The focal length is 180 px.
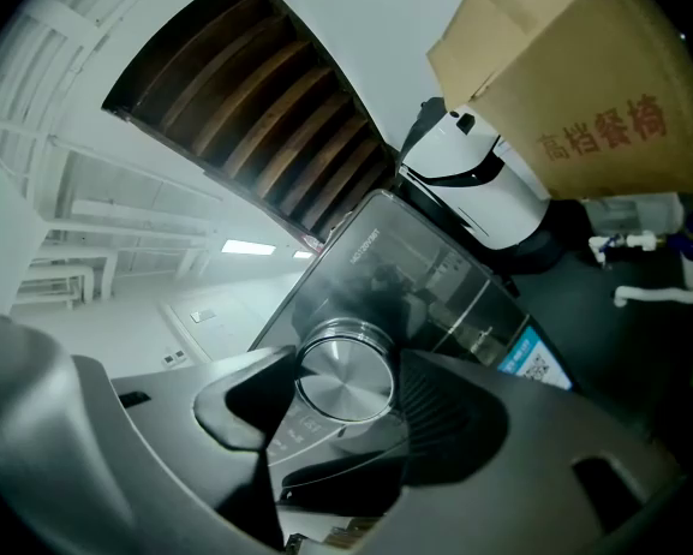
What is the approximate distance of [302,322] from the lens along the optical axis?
0.382ft

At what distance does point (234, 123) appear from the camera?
0.854 meters

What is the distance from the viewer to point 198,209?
55.69 inches

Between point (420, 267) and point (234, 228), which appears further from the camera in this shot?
point (234, 228)

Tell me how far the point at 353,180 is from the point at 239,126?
47.39 inches

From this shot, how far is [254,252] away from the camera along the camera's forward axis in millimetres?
2575

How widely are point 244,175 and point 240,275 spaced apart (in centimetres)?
198.9

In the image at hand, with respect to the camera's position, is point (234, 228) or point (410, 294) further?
point (234, 228)

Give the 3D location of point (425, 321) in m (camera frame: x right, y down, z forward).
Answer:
(0.047, 0.027, 0.103)

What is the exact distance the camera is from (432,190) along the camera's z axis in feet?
3.147

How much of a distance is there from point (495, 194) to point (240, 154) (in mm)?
1588

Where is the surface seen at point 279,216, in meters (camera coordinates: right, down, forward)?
(-0.572, -0.510, 1.427)

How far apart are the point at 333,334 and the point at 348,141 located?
1774 mm

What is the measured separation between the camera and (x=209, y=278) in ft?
6.935

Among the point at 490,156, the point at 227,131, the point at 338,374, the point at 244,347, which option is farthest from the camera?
the point at 244,347

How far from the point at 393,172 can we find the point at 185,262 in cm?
257.5

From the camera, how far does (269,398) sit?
71 mm

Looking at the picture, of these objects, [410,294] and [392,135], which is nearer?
[410,294]

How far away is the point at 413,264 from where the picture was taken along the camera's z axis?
102mm

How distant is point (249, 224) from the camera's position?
2.431 metres

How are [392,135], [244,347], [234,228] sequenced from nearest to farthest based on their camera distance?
[392,135] < [244,347] < [234,228]

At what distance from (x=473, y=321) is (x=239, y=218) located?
8.865ft

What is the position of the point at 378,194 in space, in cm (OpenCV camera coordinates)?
(2.0, -5.1, 10.4)
